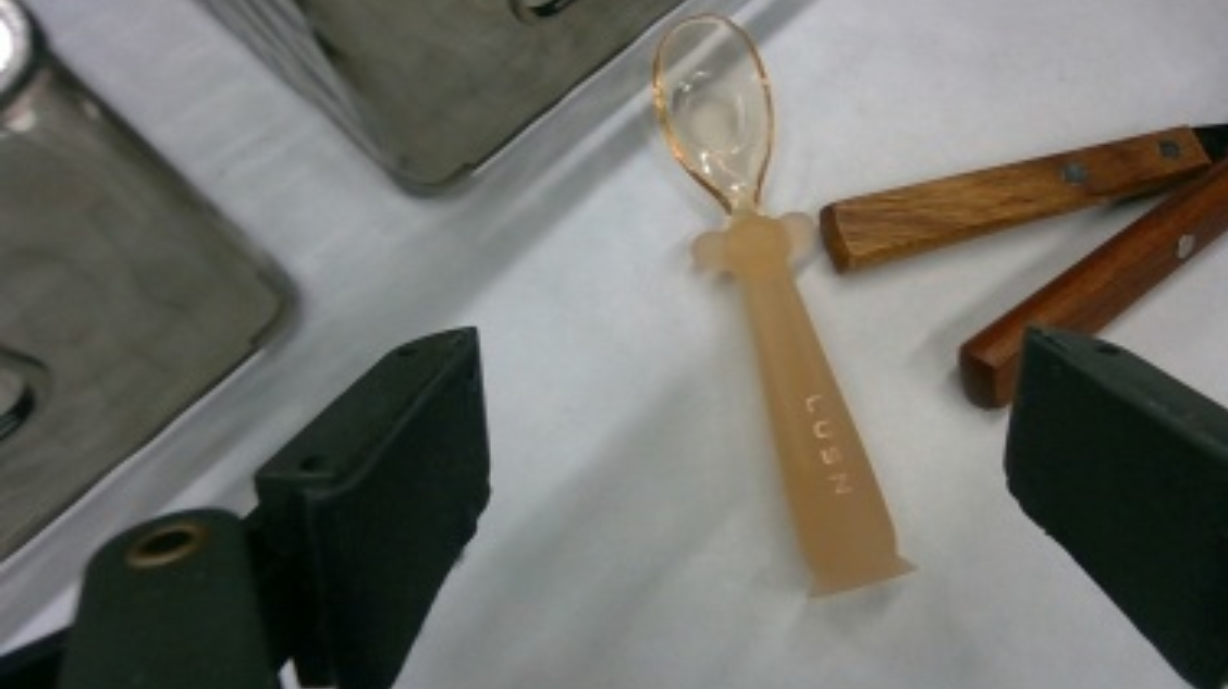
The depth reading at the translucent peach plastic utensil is 179 mm.
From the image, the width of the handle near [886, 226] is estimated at 14 mm.
